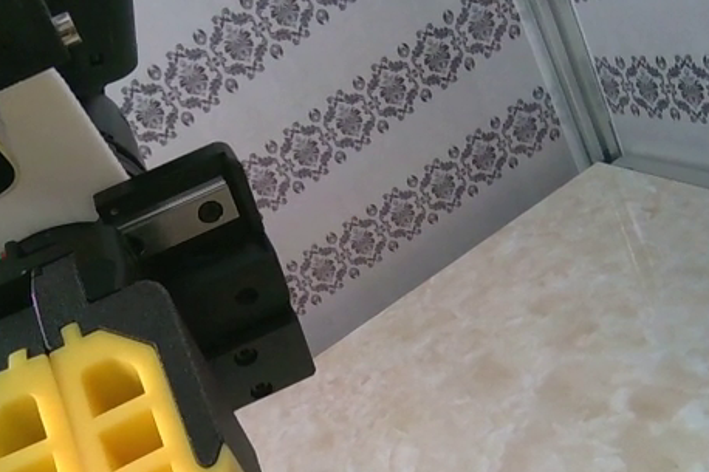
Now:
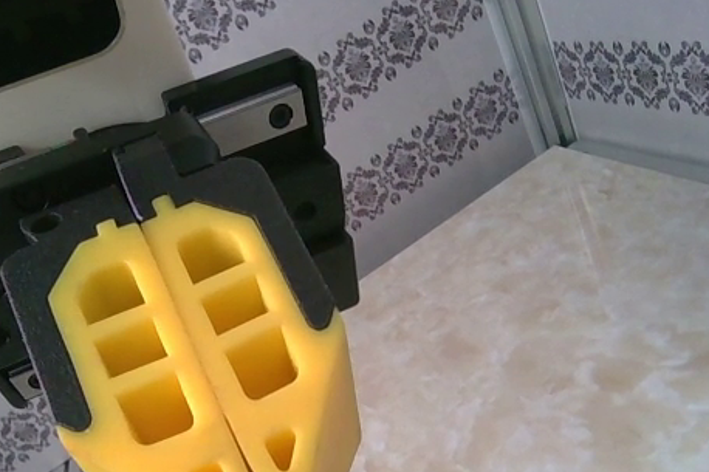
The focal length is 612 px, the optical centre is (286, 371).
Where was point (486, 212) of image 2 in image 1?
[525, 232]
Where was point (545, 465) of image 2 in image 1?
out of view
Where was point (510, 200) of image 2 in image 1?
[549, 219]
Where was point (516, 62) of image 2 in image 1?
[556, 79]
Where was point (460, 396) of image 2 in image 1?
[492, 422]
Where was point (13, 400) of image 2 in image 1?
moved
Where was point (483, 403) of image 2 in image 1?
[515, 429]
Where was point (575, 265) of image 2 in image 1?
[614, 286]
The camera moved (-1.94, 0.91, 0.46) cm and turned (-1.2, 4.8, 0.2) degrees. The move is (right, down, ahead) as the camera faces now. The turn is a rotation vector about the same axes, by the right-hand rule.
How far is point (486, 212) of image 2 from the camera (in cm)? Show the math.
In image 1: (525, 232)
Lens distortion: small
With the camera's turn undone = (525, 232) rotated by (1.2, -4.8, -0.2) degrees = (468, 222)
Parallax in x = 468 − 486 = -18 px
Pixels from centre = 468 − 286 = 182 px
Depth = (focal length × move right − pixels from centre × move ahead) ÷ parallax = (612 × (-1.94) − 182 × 0.46) ÷ (-18) = (-1187.28 − 83.72) ÷ (-18) = -1271 ÷ (-18) = 70.6 cm
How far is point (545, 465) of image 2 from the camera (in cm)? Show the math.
In image 1: out of view, so can't triangulate
Depth ≈ 43.4 cm
